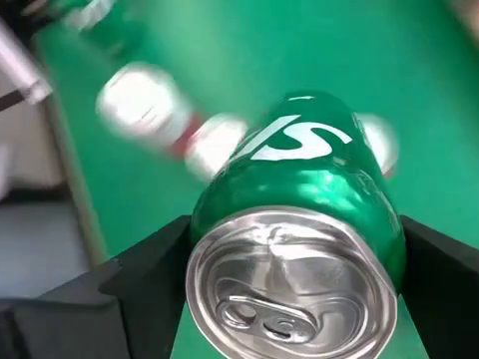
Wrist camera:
Q: Could you estimate how far the green aluminium drink can at x=293, y=215 is from the camera? [centimetres] Number only.
A: 7.3
Q: Homework: in the wrist camera image, how far above or below the gripper axis is the green aluminium drink can at x=293, y=215? [centimetres]
A: 2.2 up
Q: How far across, left or right, is the green aluminium drink can at x=293, y=215 from the jaws? [centimetres]
A: 0.4 to the left
